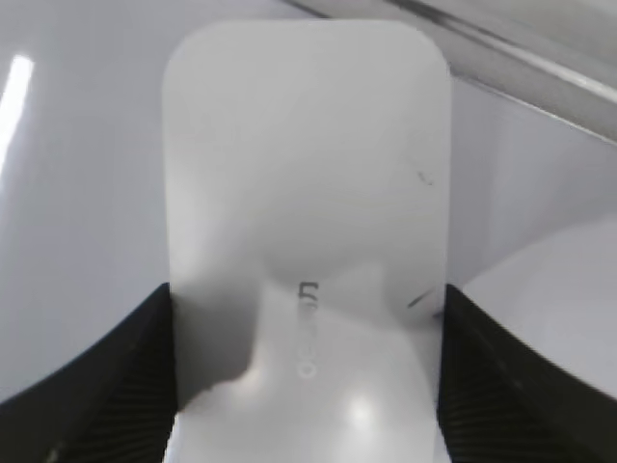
Let me know the depth of the eraser at pixel (308, 194). Measure in inches. Digits only. -> 3.9
Along the viewing direction, how far away is the surface at (354, 156)? Measure in inches. Digits only. -> 3.9
Say the depth of the surface at (506, 285). Measure in inches. Digits only. -> 5.5
Which is farther out, the surface at (131, 15) or the surface at (109, 349)? -> surface at (131, 15)
From the camera's point of view, which is nearer: the surface at (382, 27) or the surface at (102, 307)? -> surface at (382, 27)
How much distance separates the camera from the surface at (150, 82)? Measure in inches. Digits only. -> 5.0
